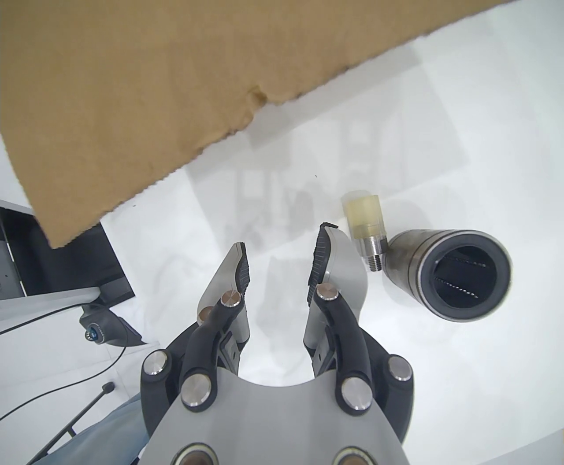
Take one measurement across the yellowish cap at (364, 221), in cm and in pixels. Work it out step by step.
Actual span ≈ 7.0 cm
Edge pixels: (357, 191), (376, 271)
Span in the image = √((376 - 357)² + (271 - 191)²) = 82 px
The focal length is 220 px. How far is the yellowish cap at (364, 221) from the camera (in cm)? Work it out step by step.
Distance from the camera = focal length · actual span / span in the image = 220 · 7.0 / 82 = 18.8 cm
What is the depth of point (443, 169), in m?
0.172
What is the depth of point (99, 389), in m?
1.098
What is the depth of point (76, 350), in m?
1.092
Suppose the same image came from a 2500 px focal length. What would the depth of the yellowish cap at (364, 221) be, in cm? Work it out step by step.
Distance from the camera = focal length · actual span / span in the image = 2500 · 7.0 / 82 = 213.4 cm
